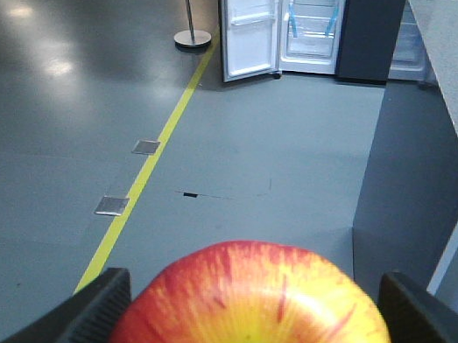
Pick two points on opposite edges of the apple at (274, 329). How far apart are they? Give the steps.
True size ≈ 5.8 cm
Endpoints: (115, 329), (385, 329)
Size in pixels = 385 − 115 = 270 px
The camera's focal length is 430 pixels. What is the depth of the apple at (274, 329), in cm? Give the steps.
Distance = focal length × true size / size in pixels = 430 × 5.8 / 270 = 9.2 cm
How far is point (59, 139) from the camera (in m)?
2.271
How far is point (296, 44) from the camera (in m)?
2.765
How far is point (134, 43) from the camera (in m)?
3.185
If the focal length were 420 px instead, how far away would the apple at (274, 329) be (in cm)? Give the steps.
Distance = focal length × true size / size in pixels = 420 × 5.8 / 270 = 9.0 cm
